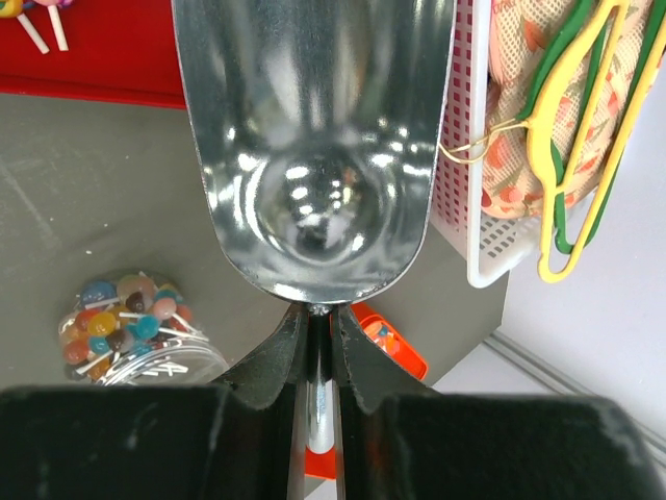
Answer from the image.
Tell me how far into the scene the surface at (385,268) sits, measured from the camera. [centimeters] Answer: 12.1
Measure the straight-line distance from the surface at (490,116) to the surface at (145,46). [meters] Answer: 0.257
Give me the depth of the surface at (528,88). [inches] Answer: 12.2
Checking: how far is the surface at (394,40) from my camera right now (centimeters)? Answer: 9.4
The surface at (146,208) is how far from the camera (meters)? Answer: 0.270
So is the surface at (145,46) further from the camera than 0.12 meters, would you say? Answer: yes
